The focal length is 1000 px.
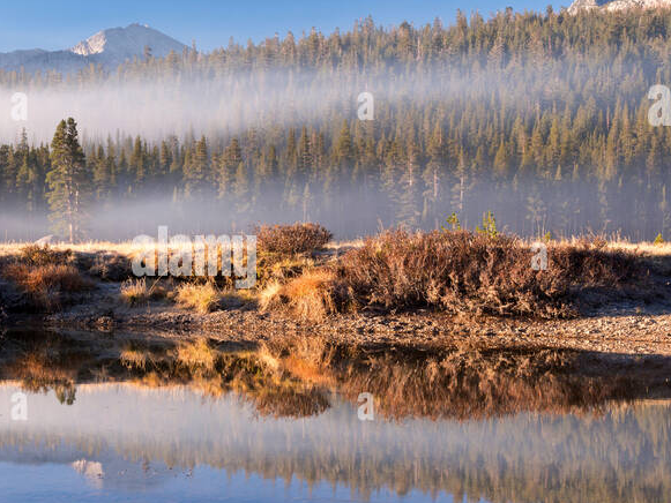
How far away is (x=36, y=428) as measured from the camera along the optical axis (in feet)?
41.9

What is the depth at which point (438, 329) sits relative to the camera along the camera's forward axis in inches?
1071

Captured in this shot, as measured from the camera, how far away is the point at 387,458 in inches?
452

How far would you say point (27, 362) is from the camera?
20146 mm

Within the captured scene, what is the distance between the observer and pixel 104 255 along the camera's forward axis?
34.0 metres

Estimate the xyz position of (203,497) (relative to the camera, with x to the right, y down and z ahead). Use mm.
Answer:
(-1286, 2422, 9616)

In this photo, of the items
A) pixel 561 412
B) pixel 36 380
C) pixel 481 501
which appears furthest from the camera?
pixel 36 380

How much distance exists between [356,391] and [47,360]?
24.8 feet

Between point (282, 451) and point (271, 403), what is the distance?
3613 millimetres

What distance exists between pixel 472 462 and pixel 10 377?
9.76 m

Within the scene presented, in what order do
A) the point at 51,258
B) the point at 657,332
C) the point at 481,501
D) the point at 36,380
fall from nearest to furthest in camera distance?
the point at 481,501 → the point at 36,380 → the point at 657,332 → the point at 51,258

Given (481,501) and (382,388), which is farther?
(382,388)

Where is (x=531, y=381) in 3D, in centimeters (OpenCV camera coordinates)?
(347, 235, 1848)

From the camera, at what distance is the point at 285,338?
86.1 ft

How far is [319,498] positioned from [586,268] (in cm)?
2122

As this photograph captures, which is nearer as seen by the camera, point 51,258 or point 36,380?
point 36,380

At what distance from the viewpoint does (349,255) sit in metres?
31.2

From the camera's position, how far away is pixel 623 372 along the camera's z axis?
20121mm

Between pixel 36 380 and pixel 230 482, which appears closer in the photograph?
pixel 230 482

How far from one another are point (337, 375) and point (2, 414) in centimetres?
711

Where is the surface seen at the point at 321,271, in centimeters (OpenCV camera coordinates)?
(-45, 62, 3018)

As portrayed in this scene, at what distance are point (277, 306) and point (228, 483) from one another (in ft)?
63.0

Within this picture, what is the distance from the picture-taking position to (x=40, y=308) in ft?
100
